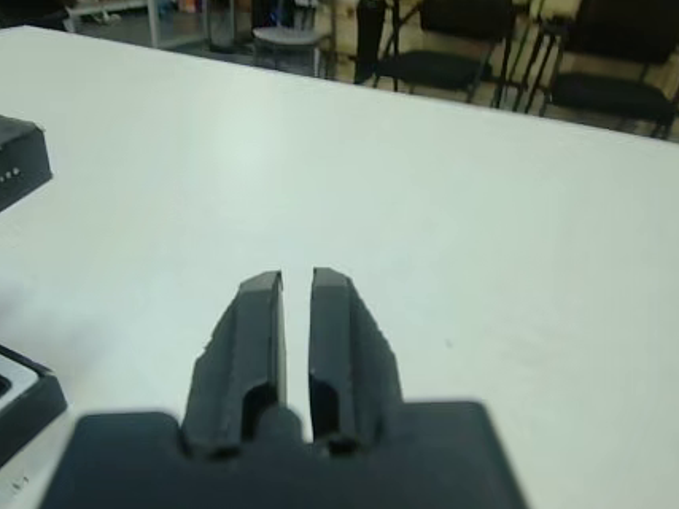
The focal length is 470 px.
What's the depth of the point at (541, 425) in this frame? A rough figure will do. 201 mm.
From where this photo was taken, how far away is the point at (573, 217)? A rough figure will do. 369 mm.
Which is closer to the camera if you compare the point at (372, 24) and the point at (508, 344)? The point at (508, 344).
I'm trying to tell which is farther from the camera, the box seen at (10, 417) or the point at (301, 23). The point at (301, 23).
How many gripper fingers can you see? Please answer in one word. Two
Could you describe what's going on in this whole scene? A dark gripper reaches out over a large, mostly bare white table. Two dark objects are partly visible at the left edge. Beyond the table, several chairs stand in the background.
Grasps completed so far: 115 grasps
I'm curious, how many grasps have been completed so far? 115 grasps
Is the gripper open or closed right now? The gripper is nearly closed, with just a narrow gap between its fingers.
